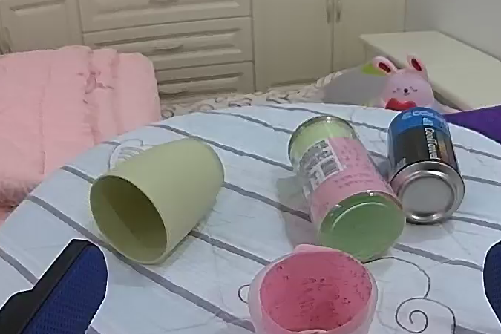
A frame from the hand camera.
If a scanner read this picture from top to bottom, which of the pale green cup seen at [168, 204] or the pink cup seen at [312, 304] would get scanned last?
the pink cup
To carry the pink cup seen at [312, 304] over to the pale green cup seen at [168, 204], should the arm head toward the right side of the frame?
no
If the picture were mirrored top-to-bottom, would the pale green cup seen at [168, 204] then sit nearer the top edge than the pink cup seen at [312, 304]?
no
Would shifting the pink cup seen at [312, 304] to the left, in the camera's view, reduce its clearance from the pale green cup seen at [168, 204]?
yes
